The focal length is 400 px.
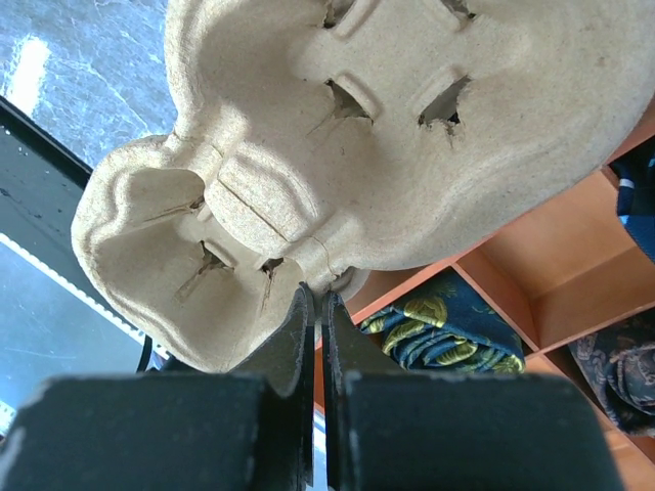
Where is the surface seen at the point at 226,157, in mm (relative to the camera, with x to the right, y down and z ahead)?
(-30, -27, 123)

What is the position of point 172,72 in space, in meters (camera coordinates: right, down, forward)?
(-0.043, -0.049, 0.111)

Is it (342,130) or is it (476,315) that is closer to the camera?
(342,130)

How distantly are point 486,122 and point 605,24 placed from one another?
0.033 meters

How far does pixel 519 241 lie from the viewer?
254 mm

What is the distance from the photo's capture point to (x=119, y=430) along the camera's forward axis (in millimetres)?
32

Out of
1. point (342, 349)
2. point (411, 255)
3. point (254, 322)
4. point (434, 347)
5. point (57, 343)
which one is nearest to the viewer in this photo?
point (342, 349)

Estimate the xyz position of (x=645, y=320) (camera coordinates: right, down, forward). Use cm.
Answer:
(16.8, 3.9, 20.8)

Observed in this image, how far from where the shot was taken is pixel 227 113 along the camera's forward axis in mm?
120

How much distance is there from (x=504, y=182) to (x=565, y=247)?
0.176m

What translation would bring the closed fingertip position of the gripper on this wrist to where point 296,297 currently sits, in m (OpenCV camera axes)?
(-0.008, -0.003, -0.011)

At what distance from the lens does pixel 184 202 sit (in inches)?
6.69

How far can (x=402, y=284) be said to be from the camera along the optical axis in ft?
0.784

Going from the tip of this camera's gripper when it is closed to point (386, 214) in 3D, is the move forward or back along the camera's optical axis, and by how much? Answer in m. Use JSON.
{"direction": "back", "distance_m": 0.020}

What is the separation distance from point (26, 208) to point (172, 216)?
0.887ft

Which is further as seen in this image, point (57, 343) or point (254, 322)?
point (57, 343)

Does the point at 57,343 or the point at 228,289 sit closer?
the point at 228,289

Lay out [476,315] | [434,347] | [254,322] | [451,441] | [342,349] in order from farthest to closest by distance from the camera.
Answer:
1. [434,347]
2. [476,315]
3. [254,322]
4. [342,349]
5. [451,441]

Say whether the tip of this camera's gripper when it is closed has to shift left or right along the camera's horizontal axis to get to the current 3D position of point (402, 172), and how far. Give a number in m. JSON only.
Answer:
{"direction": "right", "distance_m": 0.028}

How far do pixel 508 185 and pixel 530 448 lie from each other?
8.9cm

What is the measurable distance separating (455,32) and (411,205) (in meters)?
0.054

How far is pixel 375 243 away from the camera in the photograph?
126 millimetres

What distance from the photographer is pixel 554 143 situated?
0.323ft

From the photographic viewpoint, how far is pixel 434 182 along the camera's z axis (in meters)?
0.122

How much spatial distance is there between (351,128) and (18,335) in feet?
1.706

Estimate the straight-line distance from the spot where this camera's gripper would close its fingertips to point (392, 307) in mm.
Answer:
106

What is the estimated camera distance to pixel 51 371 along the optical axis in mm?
497
